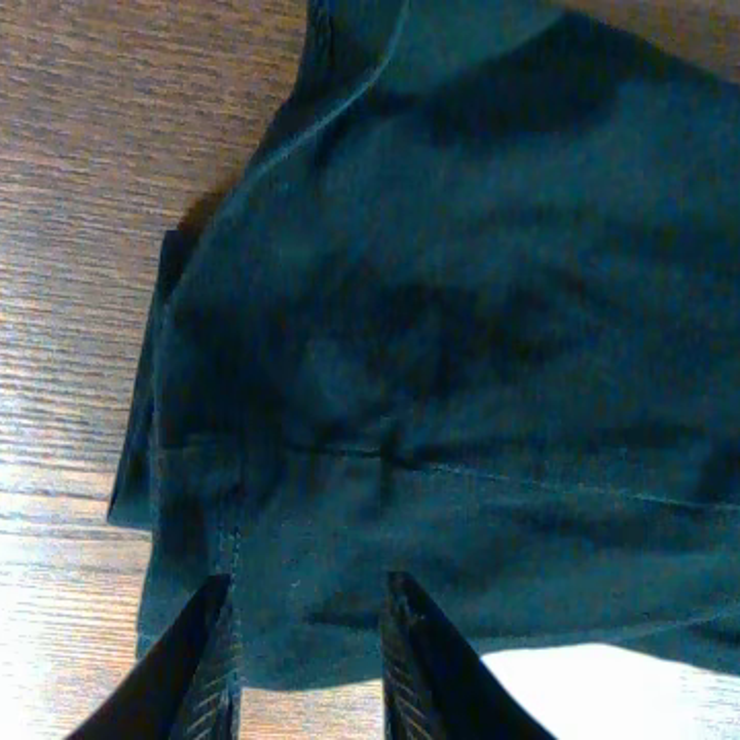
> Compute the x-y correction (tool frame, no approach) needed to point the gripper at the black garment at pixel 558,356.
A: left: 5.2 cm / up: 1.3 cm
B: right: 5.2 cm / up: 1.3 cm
B
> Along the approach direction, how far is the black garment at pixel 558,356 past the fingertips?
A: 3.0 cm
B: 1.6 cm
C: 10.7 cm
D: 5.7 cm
D
